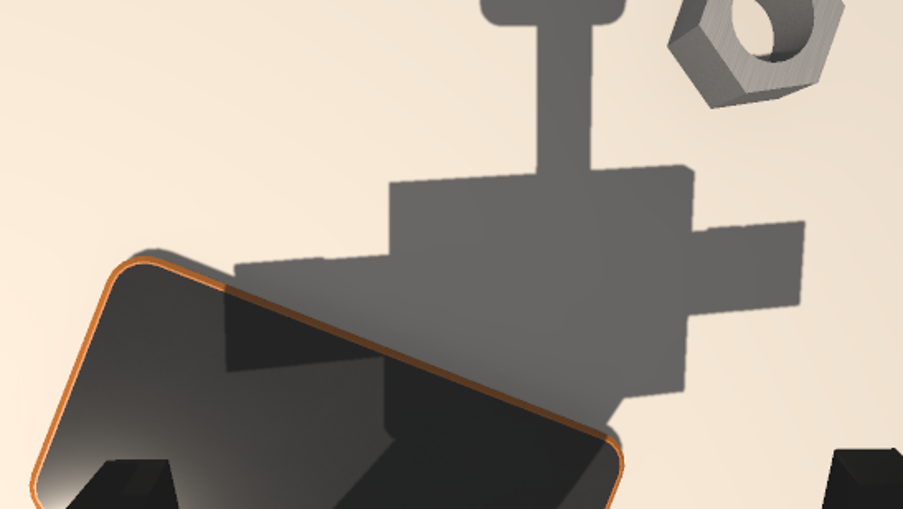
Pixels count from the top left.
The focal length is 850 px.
- left/right + up/down from the tool axis to the nut near <737, 70>
- right by 67 millimetres and up by 45 millimetres
- how far left or right do the fingers have to go to be in line with the phone near <322, 448>
- left by 45 millimetres
- how far do the fingers have to go forward to get to the phone near <322, 448>
- 83 millimetres
- Along the direction of approach, how far does the nut near <737, 70> lie ahead of the tips?
- 133 millimetres
